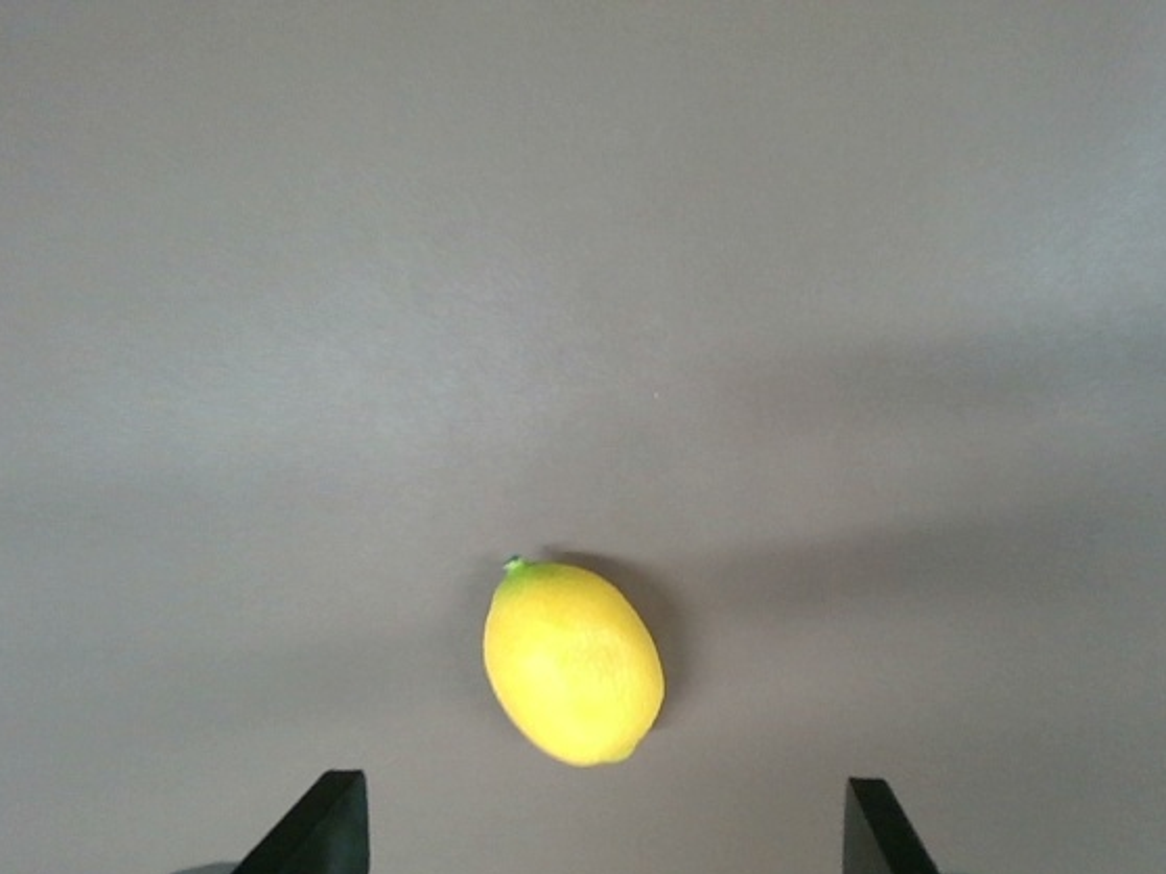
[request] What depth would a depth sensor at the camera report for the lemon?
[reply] About 30.0 centimetres
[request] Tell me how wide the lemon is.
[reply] About 7.3 centimetres
